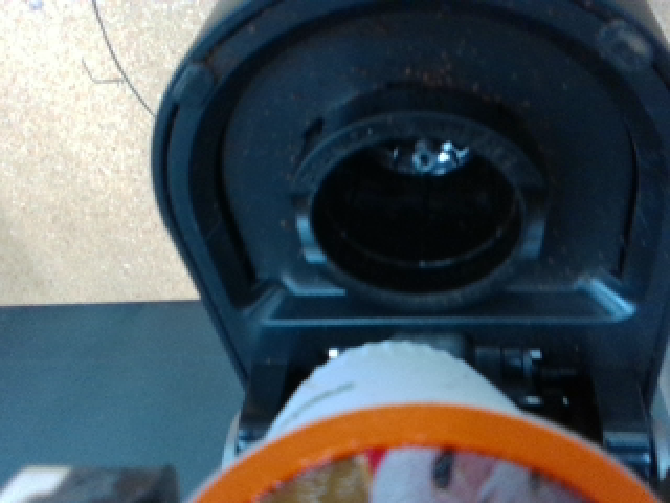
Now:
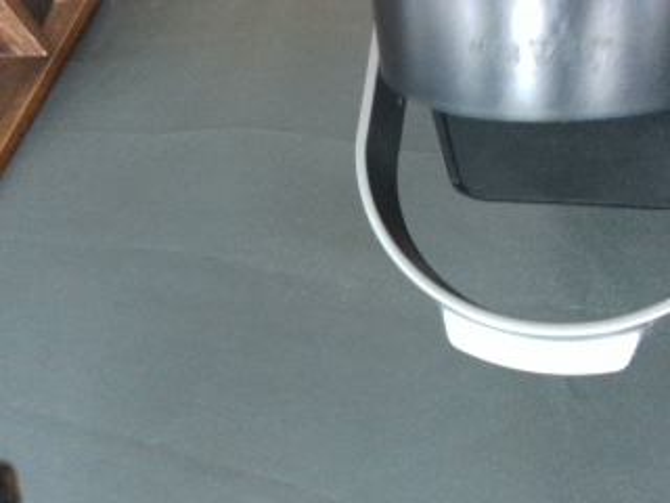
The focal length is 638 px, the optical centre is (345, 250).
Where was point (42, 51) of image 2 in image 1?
out of view
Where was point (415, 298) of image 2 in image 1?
out of view
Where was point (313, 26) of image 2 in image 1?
[178, 356]
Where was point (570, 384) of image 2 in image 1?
out of view
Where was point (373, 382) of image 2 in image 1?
out of view
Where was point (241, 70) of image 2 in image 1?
[94, 408]
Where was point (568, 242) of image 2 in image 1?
out of view
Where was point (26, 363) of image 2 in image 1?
out of view
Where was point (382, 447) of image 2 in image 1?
out of view
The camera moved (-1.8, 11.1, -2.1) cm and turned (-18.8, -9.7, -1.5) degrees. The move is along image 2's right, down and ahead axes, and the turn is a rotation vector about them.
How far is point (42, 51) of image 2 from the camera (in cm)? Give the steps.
Match in image 1: out of view, so can't triangulate
Estimated depth: about 61.6 cm
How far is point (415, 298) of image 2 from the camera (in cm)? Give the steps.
Match in image 1: out of view, so can't triangulate
Estimated depth: about 44.1 cm
